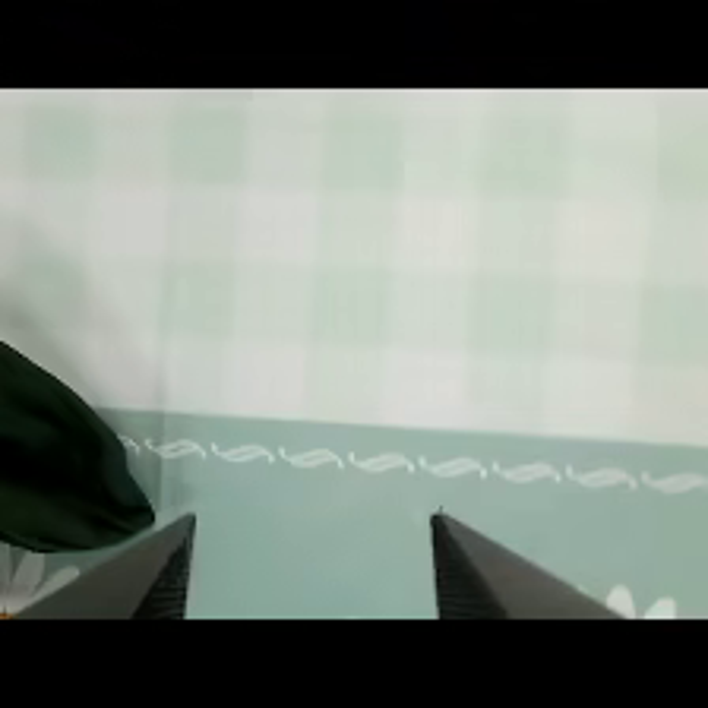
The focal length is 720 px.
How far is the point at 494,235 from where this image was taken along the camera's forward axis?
1.164 feet

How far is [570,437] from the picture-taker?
1.156ft

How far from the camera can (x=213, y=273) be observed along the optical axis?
370mm

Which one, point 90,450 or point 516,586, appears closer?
point 516,586

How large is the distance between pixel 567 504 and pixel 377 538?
9.4 centimetres

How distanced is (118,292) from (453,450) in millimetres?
190

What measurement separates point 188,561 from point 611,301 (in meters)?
0.257

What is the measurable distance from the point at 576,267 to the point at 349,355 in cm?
11.8

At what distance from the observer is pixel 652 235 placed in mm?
346

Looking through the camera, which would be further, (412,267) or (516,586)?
(412,267)

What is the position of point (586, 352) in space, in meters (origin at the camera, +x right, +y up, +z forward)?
(0.135, 0.020, 0.351)

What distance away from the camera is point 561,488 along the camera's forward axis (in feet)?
1.160

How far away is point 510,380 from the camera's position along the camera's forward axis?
35.5cm

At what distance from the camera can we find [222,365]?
372mm

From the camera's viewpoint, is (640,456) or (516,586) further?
(640,456)

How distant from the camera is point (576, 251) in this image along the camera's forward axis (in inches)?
13.81

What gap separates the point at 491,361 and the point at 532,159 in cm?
10.0

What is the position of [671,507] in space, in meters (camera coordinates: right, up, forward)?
(0.174, -0.055, 0.347)

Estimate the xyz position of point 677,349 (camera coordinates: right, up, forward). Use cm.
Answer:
(17.6, 2.1, 34.6)

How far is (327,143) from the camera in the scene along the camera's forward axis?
36.1cm

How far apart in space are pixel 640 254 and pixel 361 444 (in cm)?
16.2
